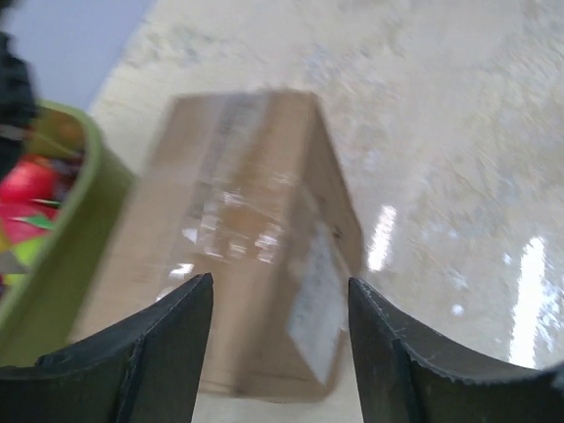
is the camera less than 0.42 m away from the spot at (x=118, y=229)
yes
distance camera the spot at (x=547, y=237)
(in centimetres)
35.5 cm
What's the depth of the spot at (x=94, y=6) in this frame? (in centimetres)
63.1 cm
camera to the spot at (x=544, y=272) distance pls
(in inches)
13.5 in
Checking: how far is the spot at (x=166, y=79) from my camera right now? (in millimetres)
622 mm
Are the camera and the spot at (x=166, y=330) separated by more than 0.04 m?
yes
